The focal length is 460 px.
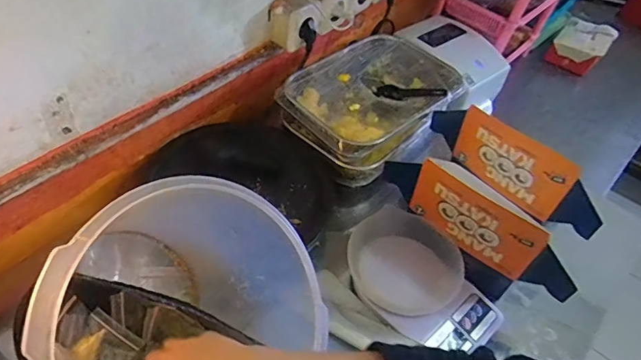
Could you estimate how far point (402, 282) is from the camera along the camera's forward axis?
66.7 centimetres

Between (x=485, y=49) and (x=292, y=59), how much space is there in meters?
0.44

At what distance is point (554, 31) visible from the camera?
1340 mm

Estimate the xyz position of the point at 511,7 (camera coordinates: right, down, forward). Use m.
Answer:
(0.466, -0.426, 1.184)

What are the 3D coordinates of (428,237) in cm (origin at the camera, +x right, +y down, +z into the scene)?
(15.6, 8.4, 70.4)

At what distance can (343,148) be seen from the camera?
0.72 meters

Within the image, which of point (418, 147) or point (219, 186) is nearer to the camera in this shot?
point (219, 186)

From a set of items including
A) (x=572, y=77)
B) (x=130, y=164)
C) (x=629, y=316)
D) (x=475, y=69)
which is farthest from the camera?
(x=629, y=316)

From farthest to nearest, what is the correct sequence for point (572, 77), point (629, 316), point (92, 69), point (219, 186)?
point (629, 316) → point (572, 77) → point (92, 69) → point (219, 186)

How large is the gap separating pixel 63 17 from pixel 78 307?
331mm

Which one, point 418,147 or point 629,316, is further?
point 629,316

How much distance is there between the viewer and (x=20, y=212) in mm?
607

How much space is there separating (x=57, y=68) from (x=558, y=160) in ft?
2.17

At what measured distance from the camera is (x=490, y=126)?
0.72 metres

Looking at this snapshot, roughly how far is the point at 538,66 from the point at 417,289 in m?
0.95

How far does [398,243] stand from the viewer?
27.33 inches

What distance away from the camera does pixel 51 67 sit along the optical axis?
1.738 ft

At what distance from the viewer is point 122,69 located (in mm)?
610

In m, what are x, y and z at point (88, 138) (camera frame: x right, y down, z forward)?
(-0.322, -0.058, 0.619)

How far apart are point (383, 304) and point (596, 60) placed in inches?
39.43

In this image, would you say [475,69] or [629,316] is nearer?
[475,69]

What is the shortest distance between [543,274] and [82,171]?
654mm

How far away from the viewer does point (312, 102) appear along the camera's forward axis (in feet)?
2.72
